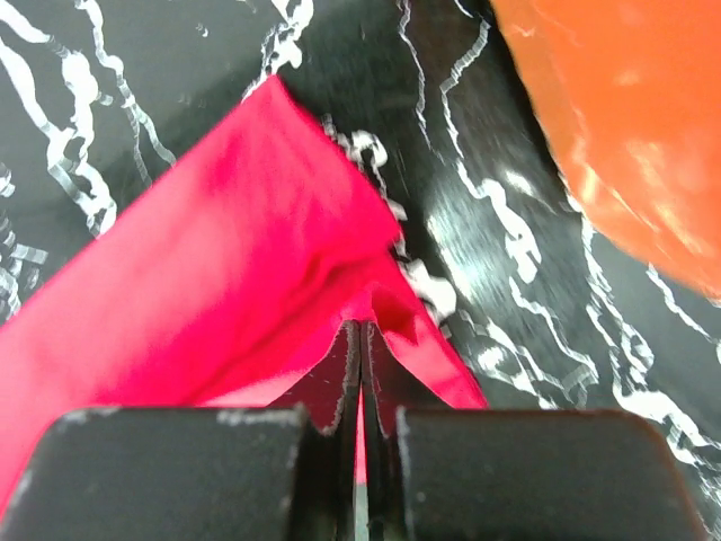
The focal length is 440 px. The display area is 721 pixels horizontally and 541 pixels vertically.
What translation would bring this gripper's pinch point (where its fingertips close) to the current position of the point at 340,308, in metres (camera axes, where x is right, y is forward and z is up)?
(-0.010, 0.073, 0.003)

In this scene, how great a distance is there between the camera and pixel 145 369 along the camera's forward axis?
0.774 ft

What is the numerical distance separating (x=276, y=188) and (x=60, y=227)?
11.9 cm

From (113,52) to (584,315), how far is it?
0.259m

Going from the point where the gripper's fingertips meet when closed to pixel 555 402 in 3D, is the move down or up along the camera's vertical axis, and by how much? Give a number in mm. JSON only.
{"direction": "down", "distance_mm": 51}

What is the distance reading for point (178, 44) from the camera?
19.5cm

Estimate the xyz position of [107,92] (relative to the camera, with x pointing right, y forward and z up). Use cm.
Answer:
(-12.0, 20.3, 8.5)

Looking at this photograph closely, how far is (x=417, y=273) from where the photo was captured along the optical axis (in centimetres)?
22.3

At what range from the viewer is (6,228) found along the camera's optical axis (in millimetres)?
227

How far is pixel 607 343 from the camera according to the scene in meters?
0.230

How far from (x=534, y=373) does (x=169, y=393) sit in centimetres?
19.9

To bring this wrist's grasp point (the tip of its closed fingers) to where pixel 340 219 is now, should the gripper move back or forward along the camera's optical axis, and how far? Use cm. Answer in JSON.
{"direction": "forward", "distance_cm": 5.4}

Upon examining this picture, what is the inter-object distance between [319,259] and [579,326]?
13.8 cm

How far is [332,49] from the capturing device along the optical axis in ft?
0.632

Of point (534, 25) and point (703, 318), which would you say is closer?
point (534, 25)

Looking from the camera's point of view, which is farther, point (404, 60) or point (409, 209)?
point (409, 209)

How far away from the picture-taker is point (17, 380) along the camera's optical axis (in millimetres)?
246

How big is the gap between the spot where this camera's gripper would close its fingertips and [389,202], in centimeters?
8.5

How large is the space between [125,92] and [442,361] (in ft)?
0.662

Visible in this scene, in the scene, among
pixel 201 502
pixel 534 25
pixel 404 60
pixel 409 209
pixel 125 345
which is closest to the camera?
pixel 201 502

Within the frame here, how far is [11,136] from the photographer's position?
0.695ft

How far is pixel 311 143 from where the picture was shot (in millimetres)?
199

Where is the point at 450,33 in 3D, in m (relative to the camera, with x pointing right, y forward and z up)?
(0.037, 0.188, 0.104)

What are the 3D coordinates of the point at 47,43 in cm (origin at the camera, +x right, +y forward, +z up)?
(-14.4, 19.8, 10.5)

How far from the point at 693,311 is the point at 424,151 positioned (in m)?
0.160

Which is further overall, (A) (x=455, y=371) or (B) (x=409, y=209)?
(A) (x=455, y=371)

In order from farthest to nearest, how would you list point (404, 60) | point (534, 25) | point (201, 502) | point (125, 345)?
point (125, 345), point (404, 60), point (534, 25), point (201, 502)
